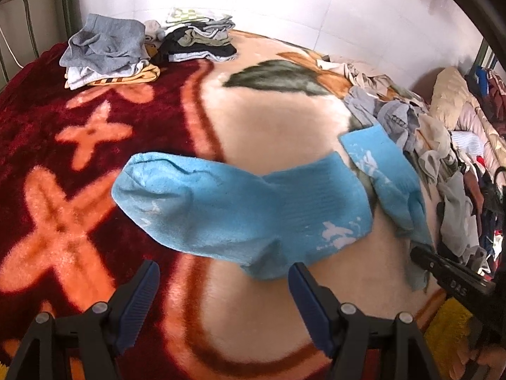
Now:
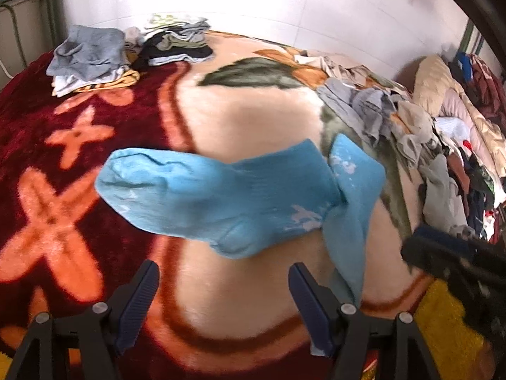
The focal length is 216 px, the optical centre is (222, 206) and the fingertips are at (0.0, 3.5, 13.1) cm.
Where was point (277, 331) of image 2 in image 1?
[301, 354]
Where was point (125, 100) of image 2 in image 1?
[145, 97]
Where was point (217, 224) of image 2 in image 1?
[249, 243]
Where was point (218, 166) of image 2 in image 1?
[248, 177]
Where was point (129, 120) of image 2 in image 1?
[150, 120]
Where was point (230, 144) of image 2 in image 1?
[260, 154]
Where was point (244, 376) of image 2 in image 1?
out of view
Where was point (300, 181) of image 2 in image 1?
[331, 196]
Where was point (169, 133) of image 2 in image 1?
[194, 137]
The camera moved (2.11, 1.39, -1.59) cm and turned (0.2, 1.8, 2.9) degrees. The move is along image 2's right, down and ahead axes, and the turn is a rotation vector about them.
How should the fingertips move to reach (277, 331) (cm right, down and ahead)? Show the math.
In image 1: (301, 354)
Lens distortion: too large to triangulate
Depth by eye ≈ 15.9 cm
Right of the camera ≈ 4.7 cm
Down from the camera ≈ 10.7 cm
Offset = (right, down, depth) − fingertips = (4.7, 10.7, 15.9) − (0.0, 3.5, 13.1) = (4.7, 7.2, 2.8) cm
Between the fingers? no
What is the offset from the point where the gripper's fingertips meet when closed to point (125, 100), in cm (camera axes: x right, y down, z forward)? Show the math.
In image 1: (145, 97)
Lens distortion: too large to triangulate
Depth by eye ≈ 25.8 cm
Right of the camera ≈ -13.7 cm
Down from the camera ≈ -15.0 cm
Offset = (right, down, depth) − fingertips = (-13.7, -15.0, 25.8) − (0.0, 3.5, 13.1) = (-13.7, -18.5, 12.7) cm
Between the fingers? no
